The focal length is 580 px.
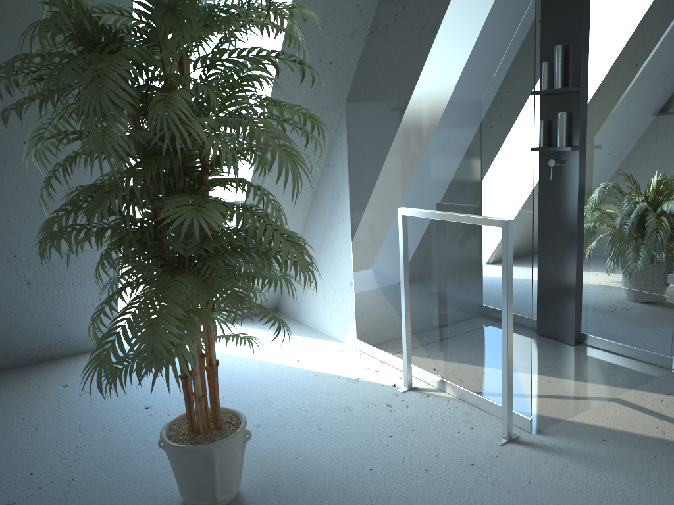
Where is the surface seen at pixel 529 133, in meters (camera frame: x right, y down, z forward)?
(0.69, -0.43, 2.10)

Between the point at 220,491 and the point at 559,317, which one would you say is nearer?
the point at 220,491

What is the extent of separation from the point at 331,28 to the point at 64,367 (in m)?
2.33

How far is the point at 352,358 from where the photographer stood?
3.18m

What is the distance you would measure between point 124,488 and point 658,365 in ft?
8.13

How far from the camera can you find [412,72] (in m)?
2.58

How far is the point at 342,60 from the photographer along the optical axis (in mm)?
2863

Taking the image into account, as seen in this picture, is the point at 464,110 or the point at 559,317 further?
the point at 559,317

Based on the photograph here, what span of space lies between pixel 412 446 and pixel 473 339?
21.3 inches

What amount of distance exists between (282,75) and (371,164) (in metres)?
0.61

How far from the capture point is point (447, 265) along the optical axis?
8.43 ft

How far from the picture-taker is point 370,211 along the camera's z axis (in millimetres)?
3004

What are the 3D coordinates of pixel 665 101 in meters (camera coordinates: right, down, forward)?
(1.49, -0.69, 2.66)

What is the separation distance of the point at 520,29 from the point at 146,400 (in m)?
2.28

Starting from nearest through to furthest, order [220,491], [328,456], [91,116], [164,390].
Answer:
1. [91,116]
2. [220,491]
3. [328,456]
4. [164,390]

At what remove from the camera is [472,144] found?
7.68 ft

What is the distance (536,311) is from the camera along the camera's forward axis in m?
3.46

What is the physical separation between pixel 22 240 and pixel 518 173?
7.31ft

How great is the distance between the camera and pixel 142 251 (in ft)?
5.69

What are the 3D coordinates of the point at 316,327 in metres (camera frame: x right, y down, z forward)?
(-0.13, 0.48, 3.70)

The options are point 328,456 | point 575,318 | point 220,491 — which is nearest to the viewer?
point 220,491

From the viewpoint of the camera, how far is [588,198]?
3.06 m
